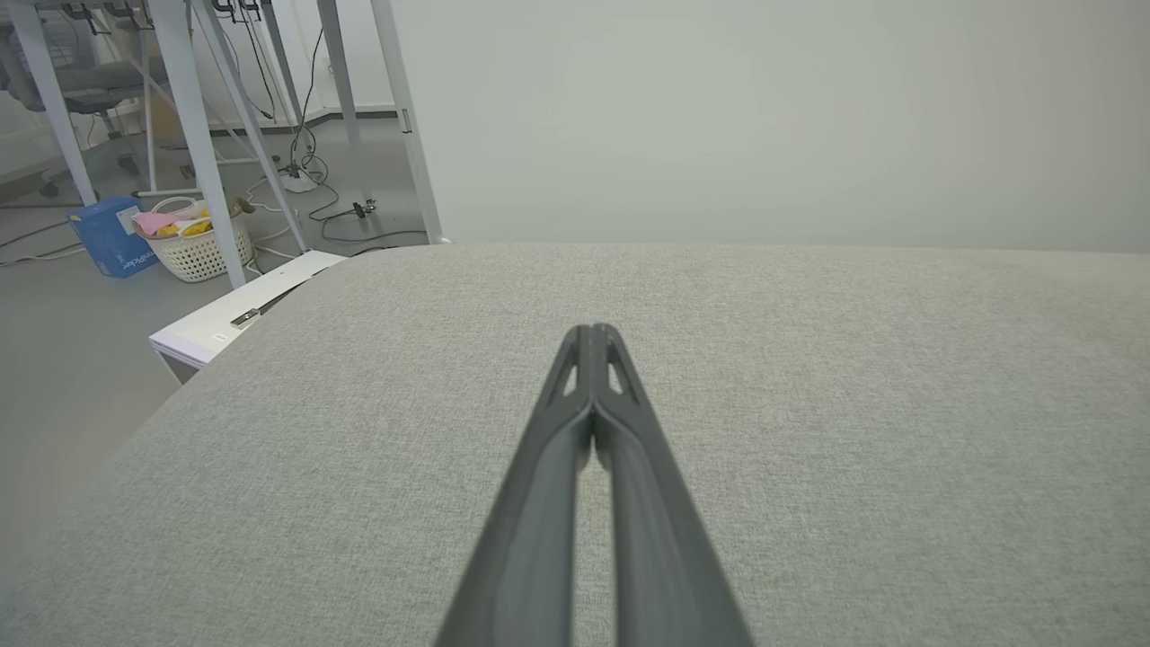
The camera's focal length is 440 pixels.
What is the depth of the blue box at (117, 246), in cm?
126.5
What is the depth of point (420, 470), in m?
0.245
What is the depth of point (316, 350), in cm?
34.5
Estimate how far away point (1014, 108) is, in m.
0.525
